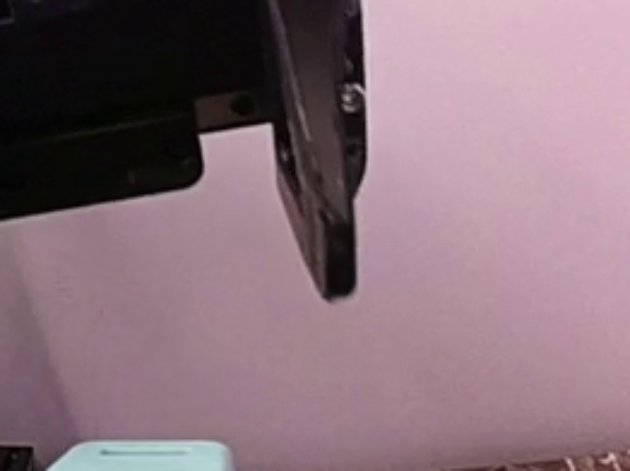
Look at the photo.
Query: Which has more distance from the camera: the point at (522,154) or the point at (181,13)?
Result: the point at (522,154)
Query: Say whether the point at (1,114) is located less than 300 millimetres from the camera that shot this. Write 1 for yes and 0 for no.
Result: 1
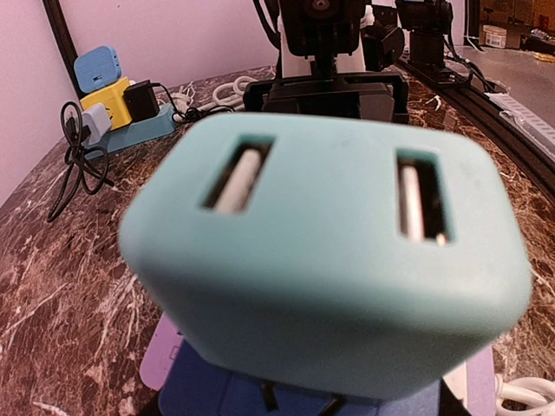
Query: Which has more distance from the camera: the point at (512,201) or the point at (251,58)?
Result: the point at (251,58)
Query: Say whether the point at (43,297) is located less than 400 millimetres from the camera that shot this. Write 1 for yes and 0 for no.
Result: 1
